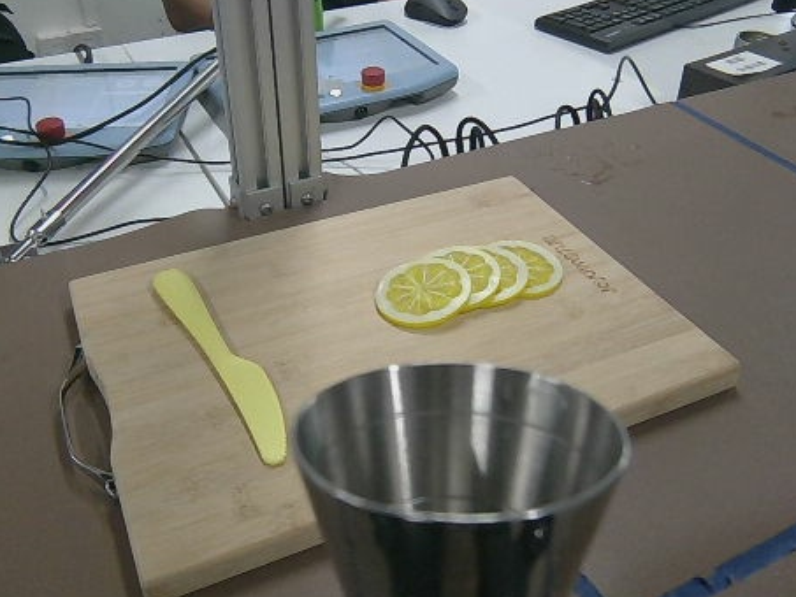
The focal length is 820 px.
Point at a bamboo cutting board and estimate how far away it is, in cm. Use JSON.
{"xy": [211, 515], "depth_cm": 36.8}
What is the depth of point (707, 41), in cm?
119.4
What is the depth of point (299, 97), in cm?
56.2
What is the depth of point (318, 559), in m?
0.37
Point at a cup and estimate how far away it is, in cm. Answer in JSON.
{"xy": [461, 480], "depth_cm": 15.3}
